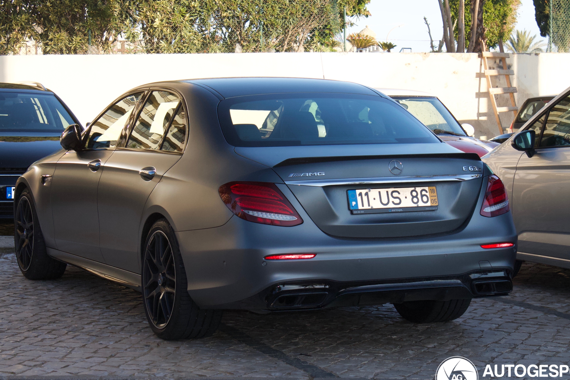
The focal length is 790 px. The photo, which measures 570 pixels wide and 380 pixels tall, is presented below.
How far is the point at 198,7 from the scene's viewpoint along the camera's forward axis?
66.4ft

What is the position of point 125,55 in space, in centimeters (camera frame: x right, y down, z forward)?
(-392, -331, 1932)

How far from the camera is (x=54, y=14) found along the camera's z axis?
2011 cm

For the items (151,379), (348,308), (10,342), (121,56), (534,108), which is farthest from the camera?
(121,56)

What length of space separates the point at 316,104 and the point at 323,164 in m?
0.93

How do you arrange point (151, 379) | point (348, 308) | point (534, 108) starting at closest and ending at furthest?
point (151, 379), point (348, 308), point (534, 108)

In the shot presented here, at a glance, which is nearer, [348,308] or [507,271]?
[507,271]

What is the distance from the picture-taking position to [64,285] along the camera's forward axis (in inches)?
261

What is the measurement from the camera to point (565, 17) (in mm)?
22154

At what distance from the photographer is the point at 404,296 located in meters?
4.17

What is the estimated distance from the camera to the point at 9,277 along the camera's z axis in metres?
6.93

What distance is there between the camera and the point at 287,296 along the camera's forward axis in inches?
156

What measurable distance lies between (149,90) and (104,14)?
1552 centimetres

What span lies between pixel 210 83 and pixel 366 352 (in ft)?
6.57

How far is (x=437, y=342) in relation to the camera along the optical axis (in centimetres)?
475

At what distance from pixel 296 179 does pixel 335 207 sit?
0.24 meters

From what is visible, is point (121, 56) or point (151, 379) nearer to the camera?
point (151, 379)

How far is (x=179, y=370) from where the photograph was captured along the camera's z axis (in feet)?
13.5

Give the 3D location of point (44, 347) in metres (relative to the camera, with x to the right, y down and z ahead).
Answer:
(-1.41, 0.92, 4.58)

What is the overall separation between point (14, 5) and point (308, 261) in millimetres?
18392

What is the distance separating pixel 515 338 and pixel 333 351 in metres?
1.17

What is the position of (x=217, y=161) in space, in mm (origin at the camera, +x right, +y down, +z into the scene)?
(-367, -158, 4292)

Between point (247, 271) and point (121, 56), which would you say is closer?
point (247, 271)
